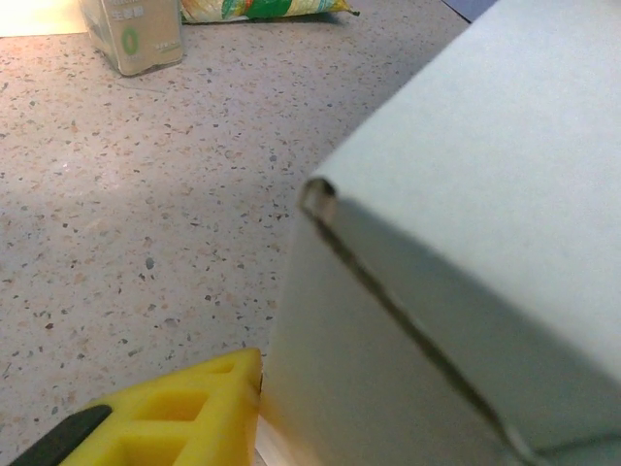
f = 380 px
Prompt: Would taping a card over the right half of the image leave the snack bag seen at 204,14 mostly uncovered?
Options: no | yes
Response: yes

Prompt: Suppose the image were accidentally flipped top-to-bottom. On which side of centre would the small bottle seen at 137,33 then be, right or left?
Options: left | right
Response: left

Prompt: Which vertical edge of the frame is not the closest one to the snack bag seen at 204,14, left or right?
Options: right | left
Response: right

